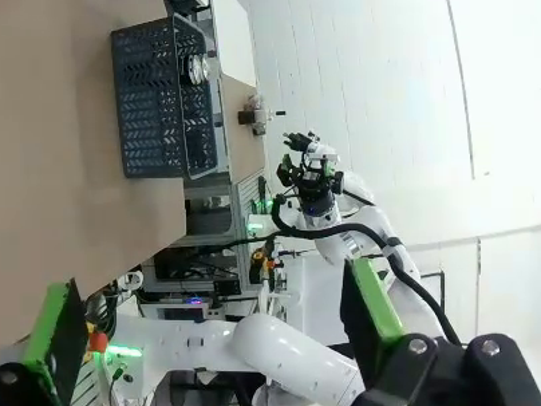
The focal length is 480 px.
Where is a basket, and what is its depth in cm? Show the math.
Location: (166, 125)
Edges: (156, 22), (171, 175)
Size in the image = sqrt((171 - 156)^2 + (175 - 22)^2) = 154 px
Real size: about 27.4 cm
Depth = focal length * real size / size in the image = 480 * 27.4 / 154 = 85.4 cm
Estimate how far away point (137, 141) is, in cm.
87.0
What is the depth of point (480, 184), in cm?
363.0
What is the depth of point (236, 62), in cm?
320.1
